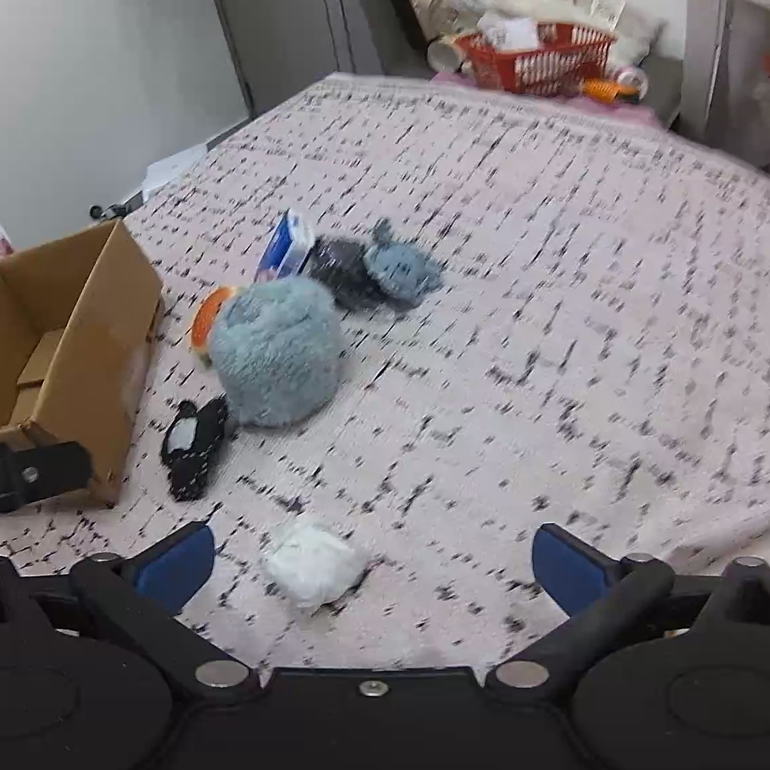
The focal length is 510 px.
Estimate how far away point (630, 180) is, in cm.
40.0
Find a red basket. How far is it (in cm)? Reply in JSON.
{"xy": [537, 58], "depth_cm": 51.3}
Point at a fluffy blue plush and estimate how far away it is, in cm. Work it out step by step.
Position in the image: (276, 355)
Edges: (218, 378), (339, 311)
Size in the image = sqrt((339 - 218)^2 + (378 - 311)^2) = 138 px
Real size: about 7.9 cm
Distance from the camera = focal length * real size / size in the image = 510 * 7.9 / 138 = 29.2 cm
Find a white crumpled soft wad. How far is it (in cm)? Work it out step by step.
Position in the image: (315, 565)
Edges: (266, 546), (352, 588)
Size in the image = sqrt((352 - 266)^2 + (588 - 546)^2) = 96 px
Real size: about 4.5 cm
Distance from the camera = focal length * real size / size in the image = 510 * 4.5 / 96 = 23.9 cm
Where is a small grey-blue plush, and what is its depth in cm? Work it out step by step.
Position in the image: (399, 267)
Edges: (369, 245), (428, 293)
Size in the image = sqrt((428 - 369)^2 + (293 - 245)^2) = 76 px
Real size: about 5.3 cm
Distance from the camera = focal length * real size / size in the image = 510 * 5.3 / 76 = 35.6 cm
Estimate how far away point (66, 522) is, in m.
0.306
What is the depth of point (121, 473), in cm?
31.1
